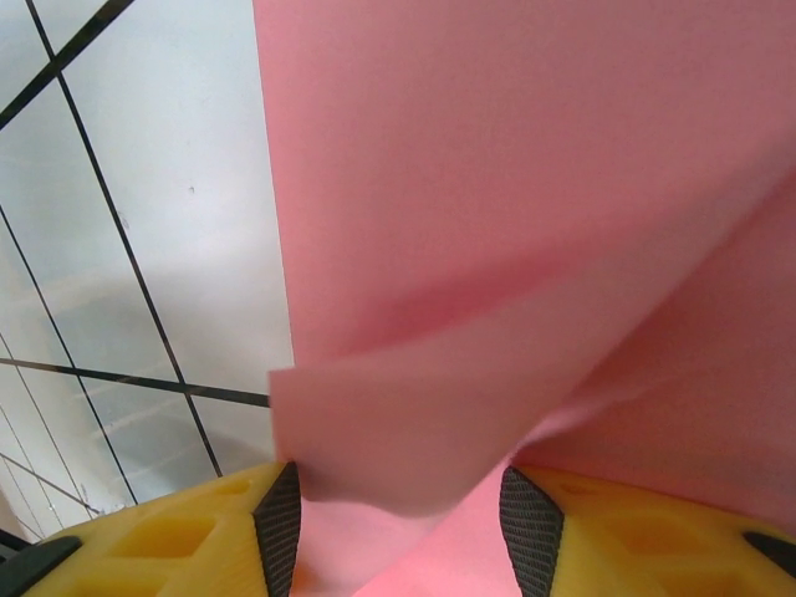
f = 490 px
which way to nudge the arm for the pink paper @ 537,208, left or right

The pink paper @ 537,208? right.

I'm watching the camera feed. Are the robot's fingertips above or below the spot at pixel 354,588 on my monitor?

In the photo, the robot's fingertips are above the spot at pixel 354,588.

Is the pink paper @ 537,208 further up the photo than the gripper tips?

Yes.

